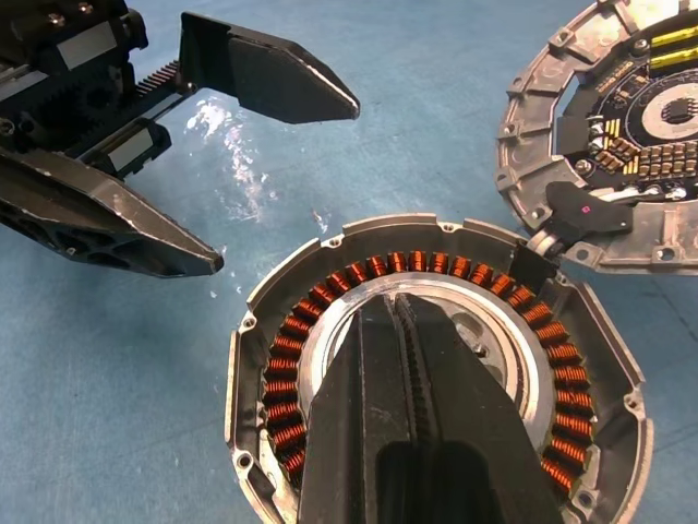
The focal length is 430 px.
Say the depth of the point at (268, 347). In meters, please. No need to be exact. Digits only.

0.12

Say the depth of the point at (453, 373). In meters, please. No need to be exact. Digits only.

0.07

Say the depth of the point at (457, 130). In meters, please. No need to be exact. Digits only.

0.21

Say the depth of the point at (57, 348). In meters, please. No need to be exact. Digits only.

0.16

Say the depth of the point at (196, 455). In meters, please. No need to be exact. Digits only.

0.13

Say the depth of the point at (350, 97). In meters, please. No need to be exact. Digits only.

0.14

